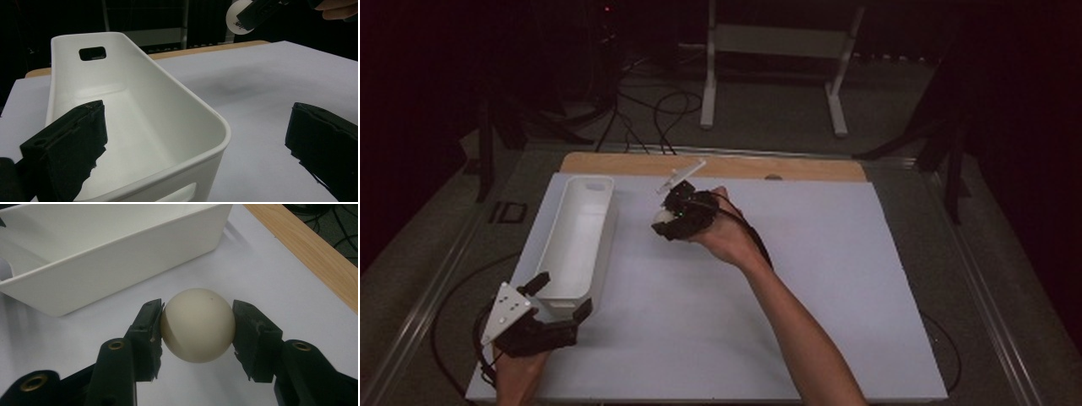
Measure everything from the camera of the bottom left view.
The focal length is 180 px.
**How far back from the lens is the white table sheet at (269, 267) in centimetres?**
28.5 cm

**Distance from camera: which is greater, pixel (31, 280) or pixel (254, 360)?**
Pixel (31, 280)

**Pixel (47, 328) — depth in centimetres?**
23.5 cm

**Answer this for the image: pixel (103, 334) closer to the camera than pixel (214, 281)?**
Yep

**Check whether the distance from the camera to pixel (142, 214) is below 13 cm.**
Nope

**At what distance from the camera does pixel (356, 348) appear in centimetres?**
23.3 cm

